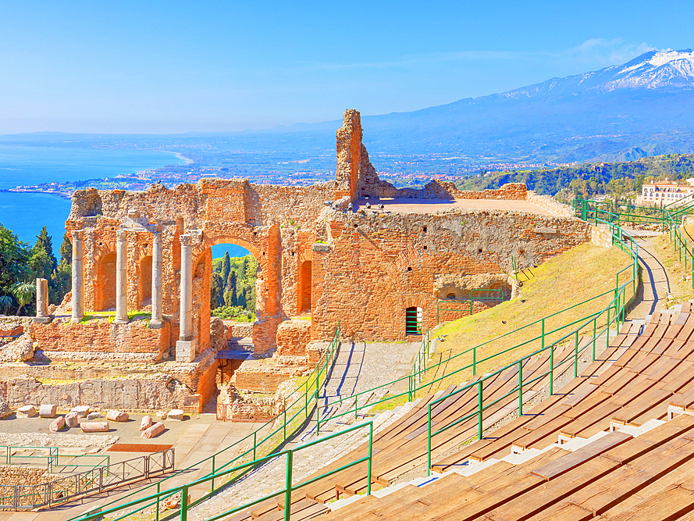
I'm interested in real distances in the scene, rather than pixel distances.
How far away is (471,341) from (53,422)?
13140mm

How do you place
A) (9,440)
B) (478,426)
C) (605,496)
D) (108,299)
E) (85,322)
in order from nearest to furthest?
(605,496) < (478,426) < (9,440) < (85,322) < (108,299)

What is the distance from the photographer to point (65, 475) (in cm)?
1791

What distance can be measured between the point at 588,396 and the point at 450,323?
36.3 feet

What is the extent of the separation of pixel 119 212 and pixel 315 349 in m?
15.3

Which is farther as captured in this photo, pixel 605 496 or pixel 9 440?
pixel 9 440

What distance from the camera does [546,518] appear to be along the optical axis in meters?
5.76

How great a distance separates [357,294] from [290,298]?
5664 millimetres

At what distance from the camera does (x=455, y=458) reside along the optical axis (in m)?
8.65

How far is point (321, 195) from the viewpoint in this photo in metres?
32.8

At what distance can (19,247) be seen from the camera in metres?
41.2

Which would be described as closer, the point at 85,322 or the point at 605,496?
the point at 605,496

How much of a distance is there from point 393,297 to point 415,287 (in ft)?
2.45

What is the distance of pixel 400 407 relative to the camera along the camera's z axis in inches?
578

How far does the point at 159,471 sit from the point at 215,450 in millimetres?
1618

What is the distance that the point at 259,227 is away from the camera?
29.1 meters

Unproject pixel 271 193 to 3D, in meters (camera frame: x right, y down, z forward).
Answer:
(-3.57, -3.17, 33.60)

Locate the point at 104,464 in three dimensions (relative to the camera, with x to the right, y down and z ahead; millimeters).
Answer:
(-6315, 5318, 18665)

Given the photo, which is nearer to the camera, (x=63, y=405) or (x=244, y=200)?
(x=63, y=405)

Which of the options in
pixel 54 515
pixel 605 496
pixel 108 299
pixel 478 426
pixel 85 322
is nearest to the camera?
pixel 605 496

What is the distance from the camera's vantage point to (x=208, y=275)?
28731 millimetres

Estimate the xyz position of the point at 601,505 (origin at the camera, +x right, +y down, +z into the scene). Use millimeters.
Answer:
(2087, 2011, 5791)

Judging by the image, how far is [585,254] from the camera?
20.2 meters
